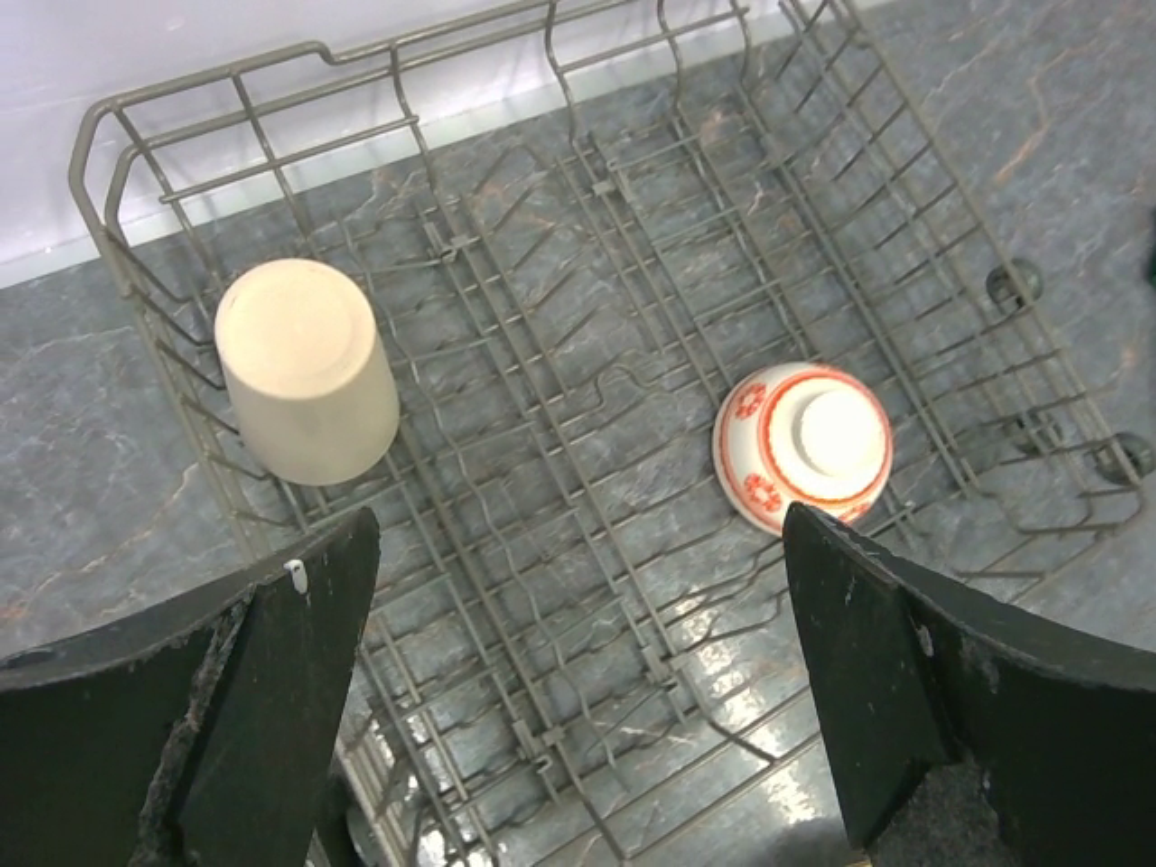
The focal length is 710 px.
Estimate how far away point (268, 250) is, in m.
0.43
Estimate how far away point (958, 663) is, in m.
0.08
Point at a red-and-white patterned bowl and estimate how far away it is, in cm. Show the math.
Location: (801, 428)
Edge pixels: (714, 459), (889, 432)
Span in the image = √((889 − 714)² + (459 − 432)²) = 177 px
Actual span ≈ 10.3 cm
Depth = focal length × actual span ÷ span in the image = 710 × 10.3 ÷ 177 = 41.3 cm
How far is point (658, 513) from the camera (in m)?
0.44
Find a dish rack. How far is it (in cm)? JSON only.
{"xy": [580, 694], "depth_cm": 40.6}
